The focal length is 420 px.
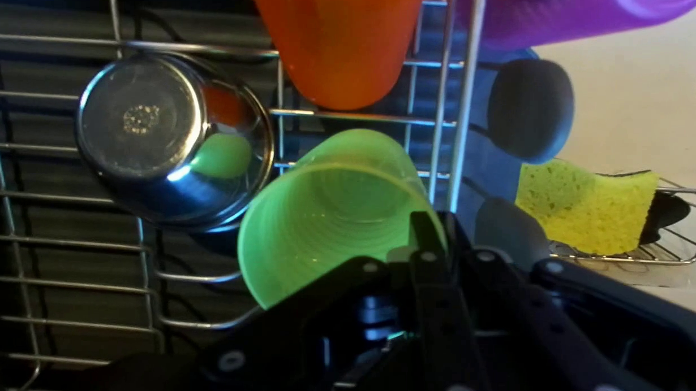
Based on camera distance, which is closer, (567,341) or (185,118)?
(567,341)

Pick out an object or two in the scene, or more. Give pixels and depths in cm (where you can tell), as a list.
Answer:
- upturned steel bowl [137, 122]: 16.8 cm
- lime-yellow cup [341, 206]
- yellow sponge [590, 212]
- dishrack [466, 104]

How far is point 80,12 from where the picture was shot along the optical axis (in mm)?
244

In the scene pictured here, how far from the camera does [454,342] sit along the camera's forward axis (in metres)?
0.083

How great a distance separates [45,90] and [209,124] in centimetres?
15.5

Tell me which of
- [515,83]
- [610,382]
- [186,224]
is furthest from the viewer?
[186,224]

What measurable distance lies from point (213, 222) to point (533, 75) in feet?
0.528

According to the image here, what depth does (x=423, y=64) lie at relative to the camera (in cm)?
24.1

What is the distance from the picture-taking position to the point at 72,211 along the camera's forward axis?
272 millimetres

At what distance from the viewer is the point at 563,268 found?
11.8cm

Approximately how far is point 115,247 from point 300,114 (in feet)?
0.495

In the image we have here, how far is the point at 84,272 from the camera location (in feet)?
0.931

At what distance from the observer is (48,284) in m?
0.286

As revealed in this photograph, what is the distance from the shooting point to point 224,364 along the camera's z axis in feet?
0.276

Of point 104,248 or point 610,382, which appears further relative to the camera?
point 104,248

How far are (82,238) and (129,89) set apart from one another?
0.511 feet

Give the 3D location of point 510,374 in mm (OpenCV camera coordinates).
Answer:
(33, 36, 83)

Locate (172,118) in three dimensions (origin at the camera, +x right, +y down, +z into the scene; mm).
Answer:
(-70, -31, 168)
